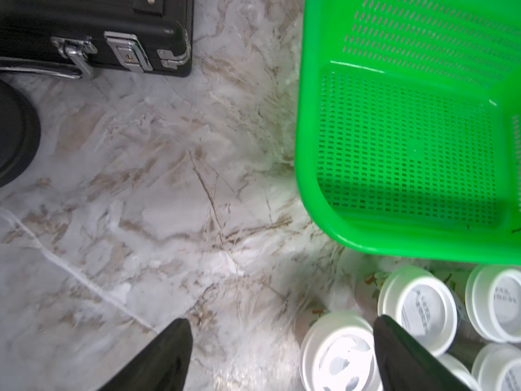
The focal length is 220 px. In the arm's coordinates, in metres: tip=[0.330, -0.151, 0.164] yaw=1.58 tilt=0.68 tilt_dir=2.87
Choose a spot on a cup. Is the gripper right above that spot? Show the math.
Cup: at (406, 294)
Where the gripper would land: (252, 276)
Error right in the image ≈ 0.124 m
Error up in the image ≈ -0.007 m
Image right, in the arm's axes = (cos(yaw), sin(yaw)) = (cos(1.58), sin(1.58)) = (-0.009, 1.000)
Image up, in the arm's axes = (-sin(yaw), cos(yaw)) = (-1.000, -0.009)
Move = error right × image right + error up × image up = 0.124 × (-0.009, 1.000) + (-0.007) × (-1.000, -0.009) = (0.006, 0.124) m
Target = tip + move = (0.330, -0.151) + (0.006, 0.124) = (0.336, -0.027) m
Distance to move = √(0.006² + 0.124²) = 0.124 m
Lined up (within 0.02 m)? 0.124 ≥ 0.02, so no
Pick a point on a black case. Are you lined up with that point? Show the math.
Black case: at (30, 36)
Where the gripper would land: (252, 276)
Error right in the image ≈ -0.202 m
Error up in the image ≈ 0.202 m
Image right, in the arm's axes = (cos(yaw), sin(yaw)) = (cos(1.58), sin(1.58)) = (-0.009, 1.000)
Image up, in the arm's axes = (-sin(yaw), cos(yaw)) = (-1.000, -0.009)
Move = error right × image right + error up × image up = -0.202 × (-0.009, 1.000) + 0.202 × (-1.000, -0.009) = (-0.200, -0.204) m
Target = tip + move = (0.330, -0.151) + (-0.200, -0.204) = (0.130, -0.355) m
Distance to move = √((-0.200)² + (-0.204)²) = 0.286 m
Lined up (within 0.02 m)? 0.286 ≥ 0.02, so no
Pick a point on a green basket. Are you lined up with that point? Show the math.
Green basket: at (447, 165)
Where the gripper would land: (252, 276)
Error right in the image ≈ 0.263 m
Error up in the image ≈ 0.133 m
Image right, in the arm's axes = (cos(yaw), sin(yaw)) = (cos(1.58), sin(1.58)) = (-0.009, 1.000)
Image up, in the arm's axes = (-sin(yaw), cos(yaw)) = (-1.000, -0.009)
Move = error right × image right + error up × image up = 0.263 × (-0.009, 1.000) + 0.133 × (-1.000, -0.009) = (-0.135, 0.262) m
Target = tip + move = (0.330, -0.151) + (-0.135, 0.262) = (0.195, 0.111) m
Distance to move = √((-0.135)² + 0.262²) = 0.295 m
Lined up (within 0.02 m)? 0.295 ≥ 0.02, so no
